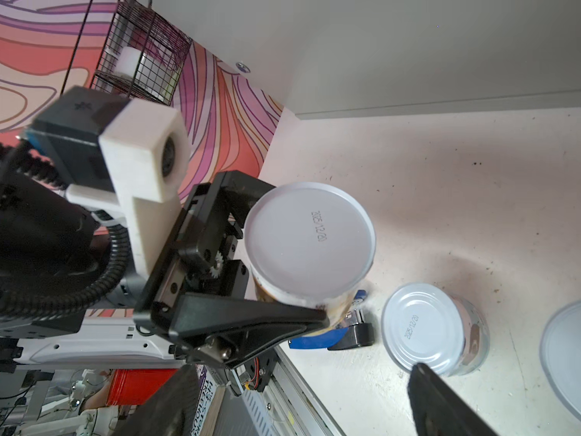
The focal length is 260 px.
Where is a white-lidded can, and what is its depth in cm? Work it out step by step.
Location: (308, 229)
Endpoints: (245, 224), (368, 270)
Size in the image = sqrt((368 - 245)^2 + (270 - 224)^2) = 131 px
Physical size: about 7.4 cm
Depth = focal length * physical size / size in the image = 260 * 7.4 / 131 = 14.7 cm
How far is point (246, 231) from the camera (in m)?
0.150
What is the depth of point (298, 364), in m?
0.411
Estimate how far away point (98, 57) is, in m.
0.533
